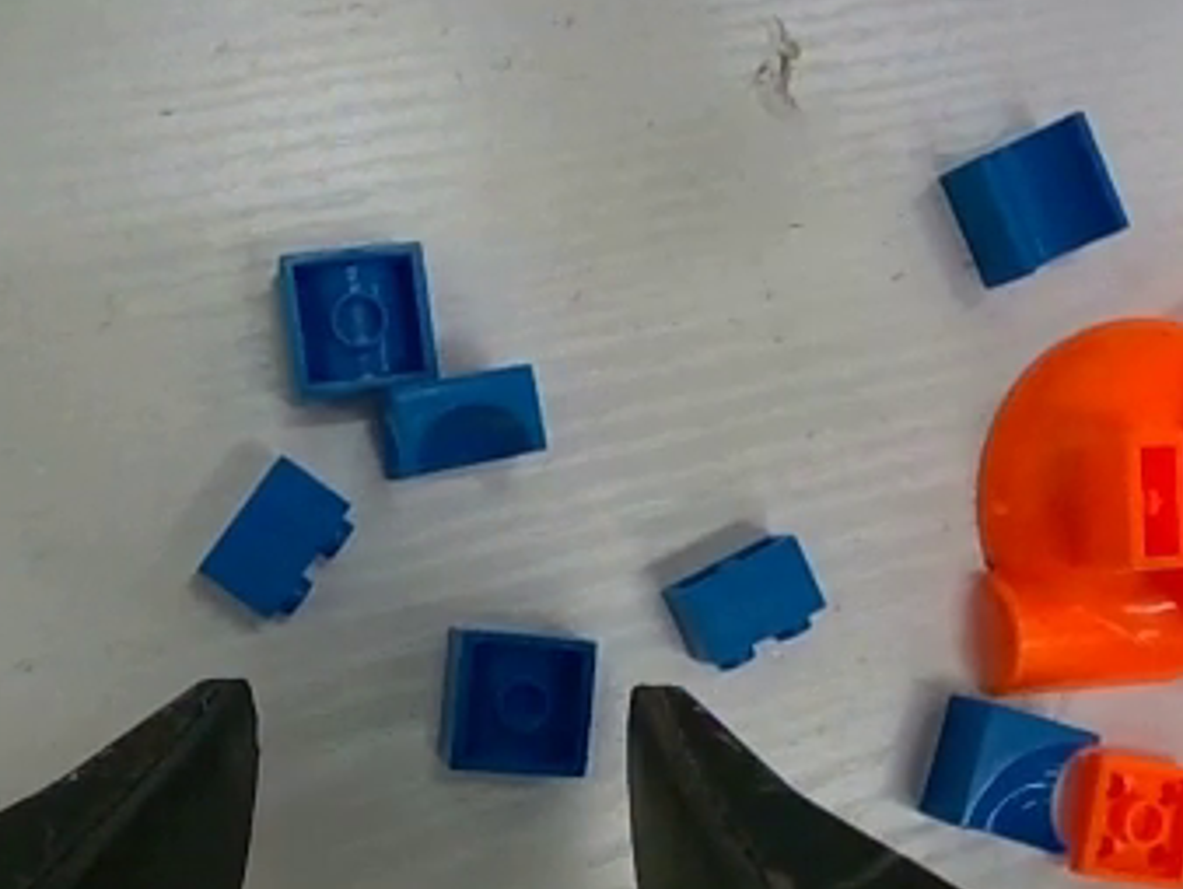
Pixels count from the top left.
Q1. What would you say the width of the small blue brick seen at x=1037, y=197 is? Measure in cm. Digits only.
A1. 1.9

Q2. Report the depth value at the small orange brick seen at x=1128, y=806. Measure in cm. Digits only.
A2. 17.5

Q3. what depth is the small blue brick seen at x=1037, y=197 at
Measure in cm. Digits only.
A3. 17.1

